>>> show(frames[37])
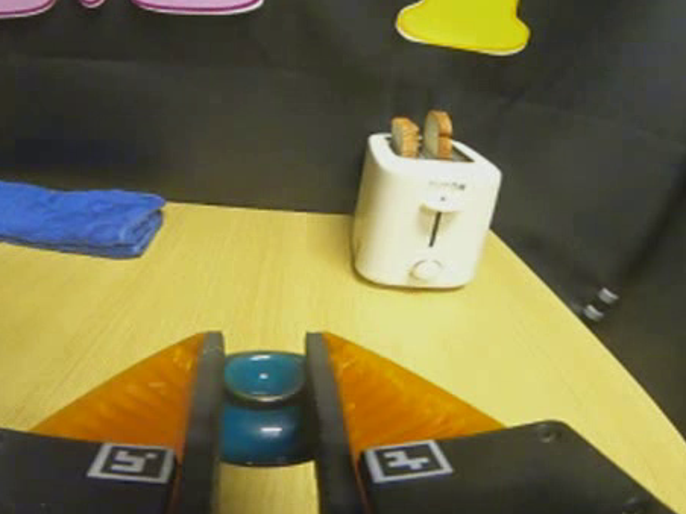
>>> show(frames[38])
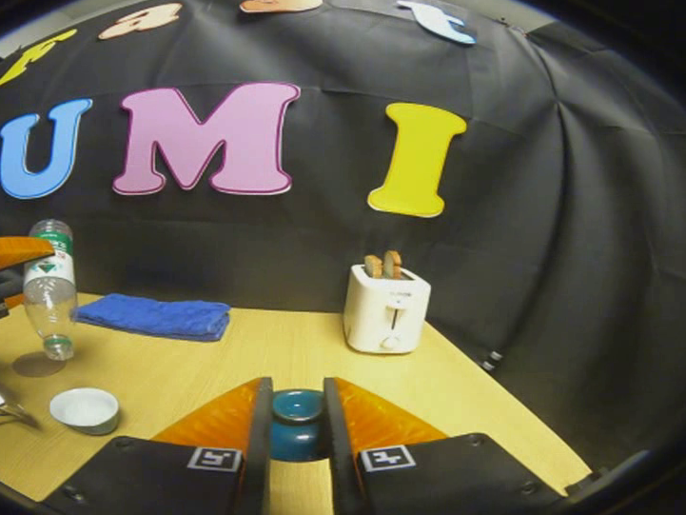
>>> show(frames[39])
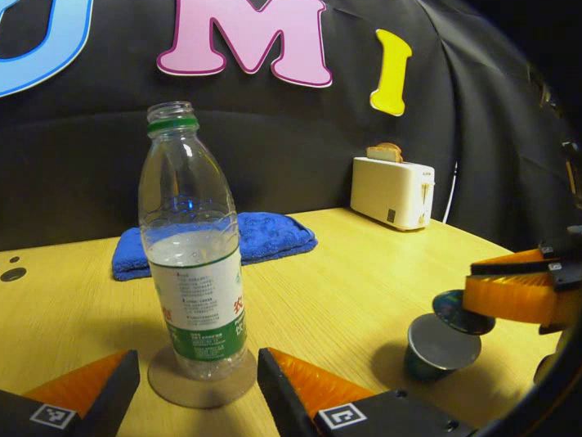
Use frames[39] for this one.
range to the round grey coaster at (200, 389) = 15.8 cm
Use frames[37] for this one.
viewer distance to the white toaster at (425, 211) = 40.2 cm
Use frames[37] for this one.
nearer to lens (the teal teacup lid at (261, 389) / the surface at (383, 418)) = the surface at (383, 418)
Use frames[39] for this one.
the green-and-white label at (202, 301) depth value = 13.8 cm
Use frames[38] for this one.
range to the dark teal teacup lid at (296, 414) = 10.6 cm
